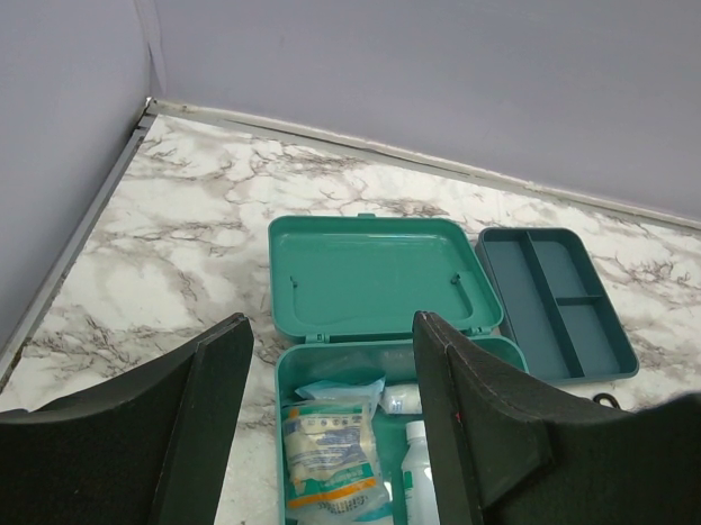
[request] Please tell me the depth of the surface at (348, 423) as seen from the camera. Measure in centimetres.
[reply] approx. 39.5 cm
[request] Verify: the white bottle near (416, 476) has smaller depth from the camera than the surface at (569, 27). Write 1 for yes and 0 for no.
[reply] 1
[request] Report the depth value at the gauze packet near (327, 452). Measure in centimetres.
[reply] approx. 37.5 cm
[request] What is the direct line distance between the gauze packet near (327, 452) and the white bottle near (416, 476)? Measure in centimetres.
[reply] approx. 8.6 cm
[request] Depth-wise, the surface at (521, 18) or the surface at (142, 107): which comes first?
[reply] the surface at (521, 18)
